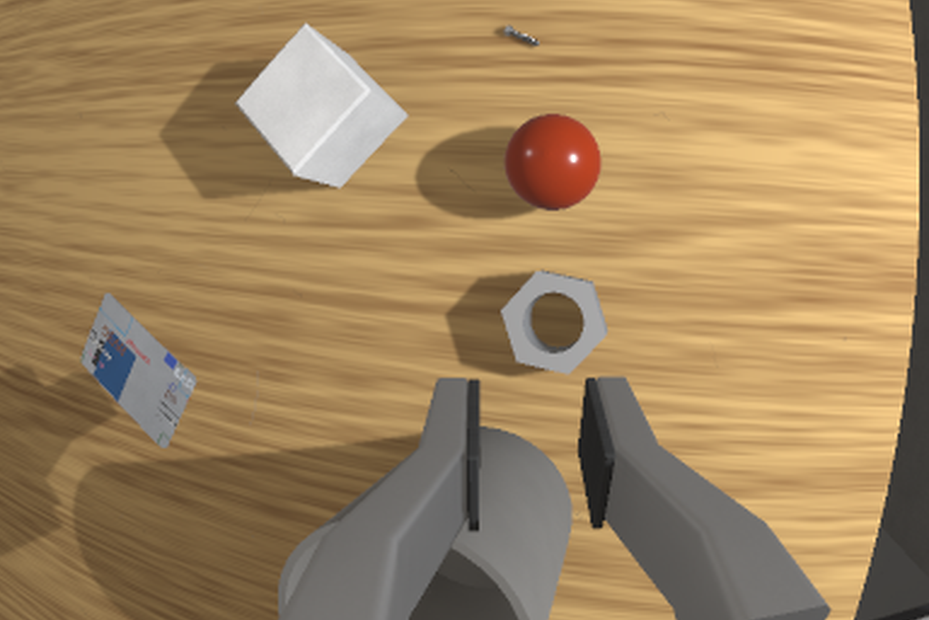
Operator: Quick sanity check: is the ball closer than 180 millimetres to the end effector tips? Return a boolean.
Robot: True
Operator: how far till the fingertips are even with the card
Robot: About 171 millimetres
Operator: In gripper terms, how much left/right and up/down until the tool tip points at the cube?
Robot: Left: 77 millimetres, up: 33 millimetres
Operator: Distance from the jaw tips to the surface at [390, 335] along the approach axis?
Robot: About 151 millimetres
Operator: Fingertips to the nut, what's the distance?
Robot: About 134 millimetres
